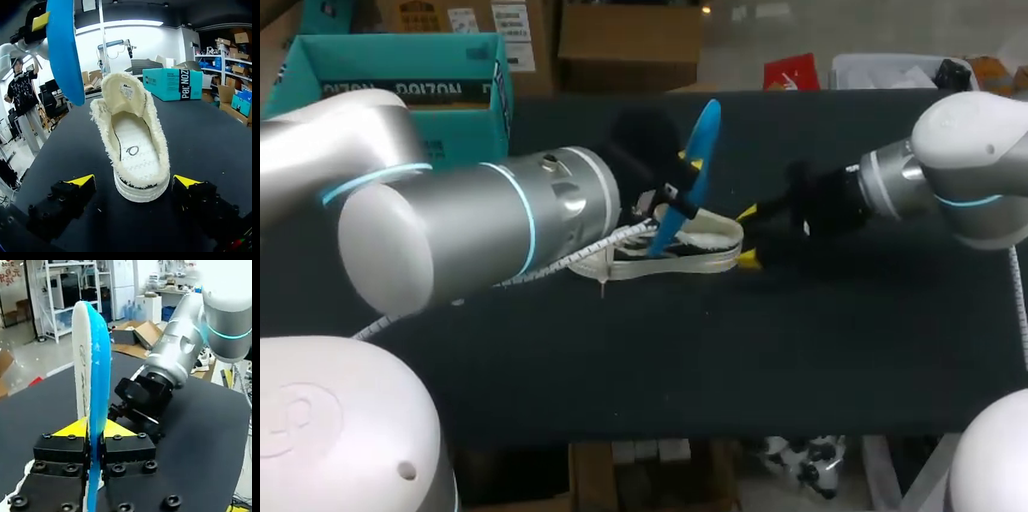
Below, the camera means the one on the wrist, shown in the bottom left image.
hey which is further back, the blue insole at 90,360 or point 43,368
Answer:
Point 43,368
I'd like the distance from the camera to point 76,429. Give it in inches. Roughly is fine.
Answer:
4 in
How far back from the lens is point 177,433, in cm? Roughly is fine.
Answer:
42 cm
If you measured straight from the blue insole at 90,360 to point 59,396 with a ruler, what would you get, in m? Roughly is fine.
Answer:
0.50 m
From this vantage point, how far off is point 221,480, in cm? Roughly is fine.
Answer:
30 cm
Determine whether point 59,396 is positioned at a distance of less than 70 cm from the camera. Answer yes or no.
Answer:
Yes
